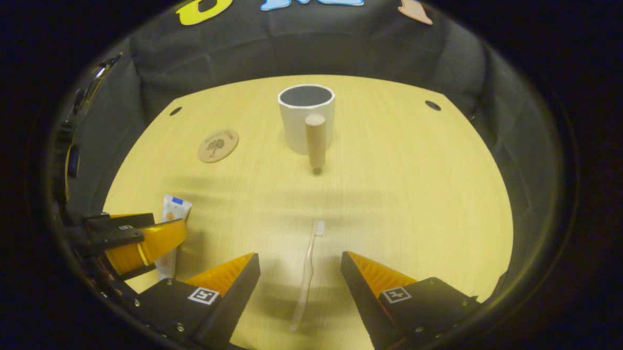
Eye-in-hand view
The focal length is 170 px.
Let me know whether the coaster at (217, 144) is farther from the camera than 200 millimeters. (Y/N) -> Y.
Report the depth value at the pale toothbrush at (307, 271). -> Approximately 172 millimeters.
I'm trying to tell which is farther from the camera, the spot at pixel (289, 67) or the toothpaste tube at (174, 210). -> The spot at pixel (289, 67) lies farther out.
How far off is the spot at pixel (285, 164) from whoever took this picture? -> That's 263 millimeters.
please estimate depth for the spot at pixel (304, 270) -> It's about 174 millimeters away.
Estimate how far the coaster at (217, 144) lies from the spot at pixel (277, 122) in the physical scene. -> Best guess: 133 millimeters.
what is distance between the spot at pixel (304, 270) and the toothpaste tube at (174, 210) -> I get 215 millimeters.
